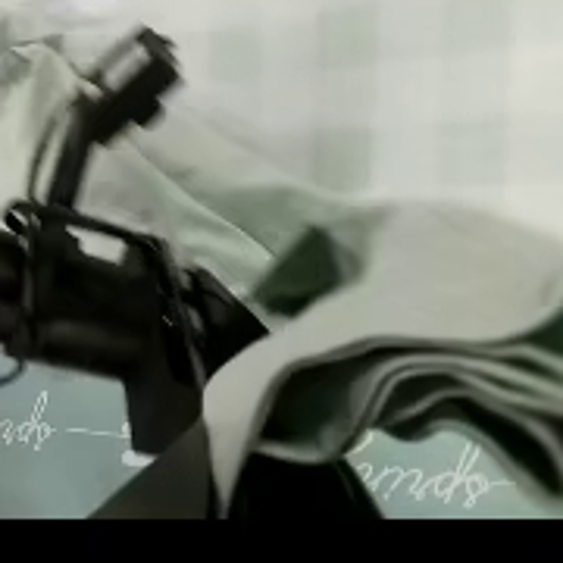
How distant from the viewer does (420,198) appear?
0.455m

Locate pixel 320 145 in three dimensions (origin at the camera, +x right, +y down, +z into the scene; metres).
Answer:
(0.025, -0.090, 0.479)

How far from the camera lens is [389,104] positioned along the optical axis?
0.465m

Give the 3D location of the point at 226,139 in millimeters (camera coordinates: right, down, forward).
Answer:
(-38, -100, 501)

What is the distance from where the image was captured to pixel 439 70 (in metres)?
0.455

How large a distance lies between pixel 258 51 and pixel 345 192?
119mm

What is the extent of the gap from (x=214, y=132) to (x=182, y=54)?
6.6cm

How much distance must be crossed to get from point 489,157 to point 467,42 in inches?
2.87

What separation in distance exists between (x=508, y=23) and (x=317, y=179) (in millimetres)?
144

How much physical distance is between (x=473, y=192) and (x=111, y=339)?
0.788 ft

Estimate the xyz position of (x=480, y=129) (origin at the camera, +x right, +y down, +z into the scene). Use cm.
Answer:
(11.9, -9.1, 44.5)

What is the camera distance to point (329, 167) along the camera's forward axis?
0.476m

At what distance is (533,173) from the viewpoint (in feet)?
1.422

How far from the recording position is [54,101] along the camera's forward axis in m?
0.550

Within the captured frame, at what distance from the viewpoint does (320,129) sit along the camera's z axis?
1.574ft

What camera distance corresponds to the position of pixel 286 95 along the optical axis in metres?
0.489

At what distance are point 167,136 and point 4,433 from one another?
10.55 inches

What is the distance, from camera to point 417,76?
0.460 meters
